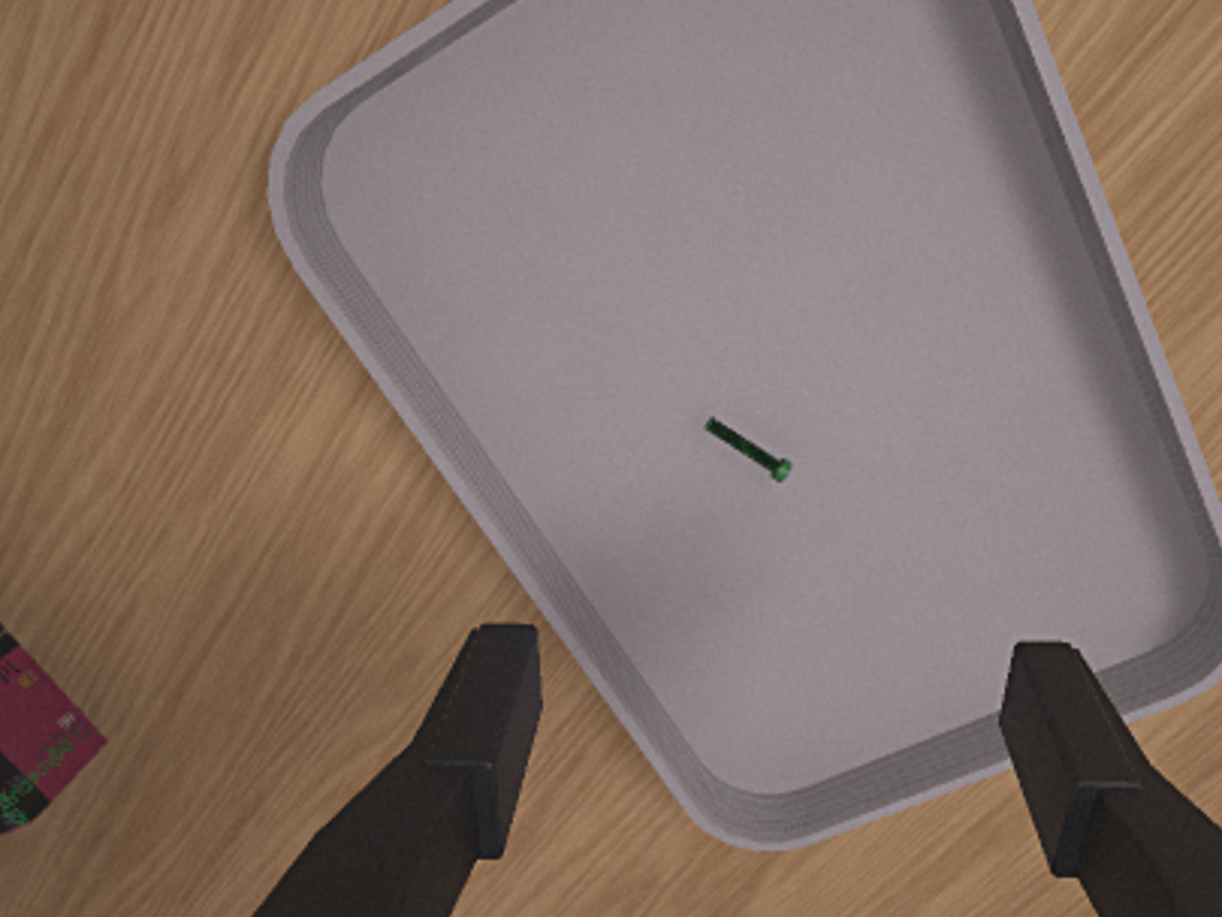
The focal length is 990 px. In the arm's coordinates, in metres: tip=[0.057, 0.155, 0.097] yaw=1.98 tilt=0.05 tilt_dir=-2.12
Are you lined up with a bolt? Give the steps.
Bolt: pixel (749, 450)
Spot straight below the gripper: (771, 439)
Gap right in the picture ≈ -0.005 m
Gap up in the picture ≈ -0.002 m
Picture right, in the arm's axes = (cos(yaw), sin(yaw)) = (cos(1.98), sin(1.98)) = (-0.398, 0.917)
Picture up, in the arm's axes = (-sin(yaw), cos(yaw)) = (-0.917, -0.398)
Move = gap right · picture right + gap up · picture up = -0.005 · (-0.398, 0.917) + (-0.002) · (-0.917, -0.398) = (0.004, -0.004) m
Goal = tip + move = (0.057, 0.155) + (0.004, -0.004) = (0.061, 0.151) m
Distance to move = √(0.004² + (-0.004)²) = 0.006 m
Lined up (within 0.02 m)? 0.006 < 0.02, so yes
